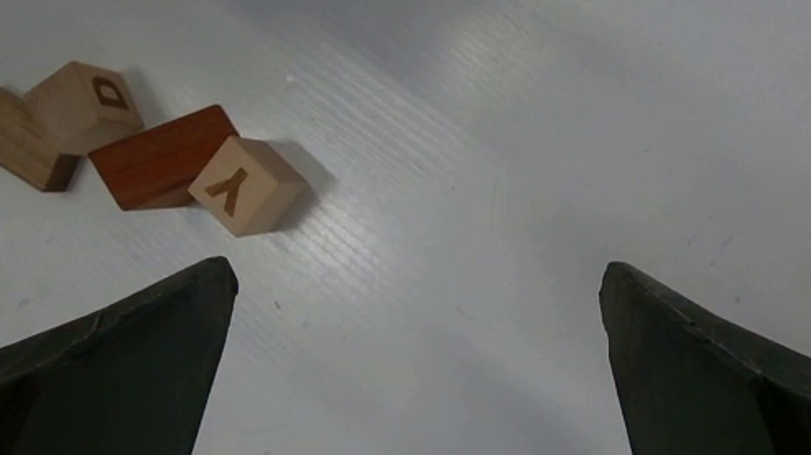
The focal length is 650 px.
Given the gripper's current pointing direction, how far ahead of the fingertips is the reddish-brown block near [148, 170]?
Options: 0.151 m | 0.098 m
0.098 m
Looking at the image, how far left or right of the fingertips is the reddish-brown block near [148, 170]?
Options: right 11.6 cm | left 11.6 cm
left 11.6 cm
